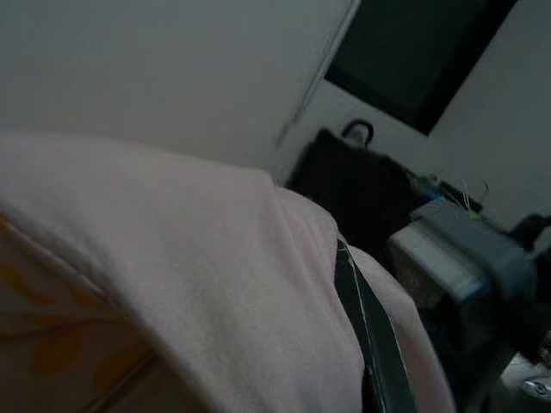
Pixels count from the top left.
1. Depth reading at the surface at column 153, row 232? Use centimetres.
6.7
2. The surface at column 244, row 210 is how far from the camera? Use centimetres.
7.8
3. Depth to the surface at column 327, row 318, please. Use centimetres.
6.5
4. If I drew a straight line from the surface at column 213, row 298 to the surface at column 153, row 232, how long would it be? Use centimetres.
1.8
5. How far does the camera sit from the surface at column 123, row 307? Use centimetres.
6.1
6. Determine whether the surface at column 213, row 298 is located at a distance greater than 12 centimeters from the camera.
No
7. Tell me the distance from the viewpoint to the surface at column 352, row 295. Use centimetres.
7.3
